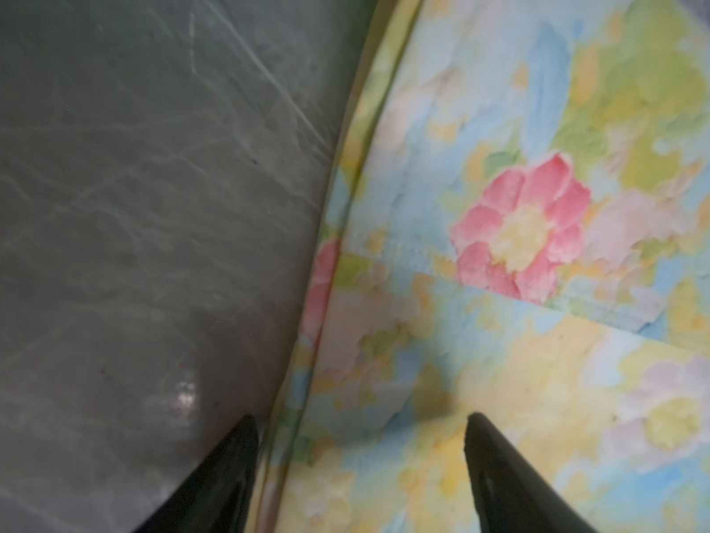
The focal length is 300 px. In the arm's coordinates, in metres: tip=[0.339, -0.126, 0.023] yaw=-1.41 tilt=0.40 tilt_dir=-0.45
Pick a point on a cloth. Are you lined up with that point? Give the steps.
Cloth: pixel (556, 274)
Going straight down, the gripper lands at: (355, 416)
Gap right in the image ≈ 0.066 m
Gap up in the image ≈ 0.045 m
Image right, in the arm's axes = (cos(yaw), sin(yaw)) = (cos(-1.41), sin(-1.41)) = (0.160, -0.987)
Image up, in the arm's axes = (-sin(yaw), cos(yaw)) = (0.987, 0.160)
Move = gap right × image right + gap up × image up = 0.066 × (0.160, -0.987) + 0.045 × (0.987, 0.160) = (0.055, -0.058) m
Goal = tip + move = (0.339, -0.126) + (0.055, -0.058) = (0.394, -0.184) m
Distance to move = √(0.055² + (-0.058)²) = 0.080 m
Lined up (within 0.02 m)? 0.080 ≥ 0.02, so no
